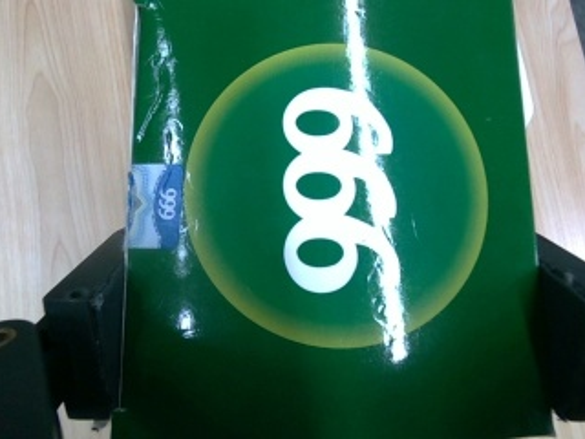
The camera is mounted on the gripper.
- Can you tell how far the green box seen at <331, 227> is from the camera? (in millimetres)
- 76 millimetres
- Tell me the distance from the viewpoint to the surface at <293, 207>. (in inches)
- 3.0 inches
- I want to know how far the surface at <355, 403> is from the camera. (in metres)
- 0.073 metres
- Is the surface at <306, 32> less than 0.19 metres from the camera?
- yes
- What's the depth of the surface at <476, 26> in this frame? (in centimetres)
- 8.0 centimetres
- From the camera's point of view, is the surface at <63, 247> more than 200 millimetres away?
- yes
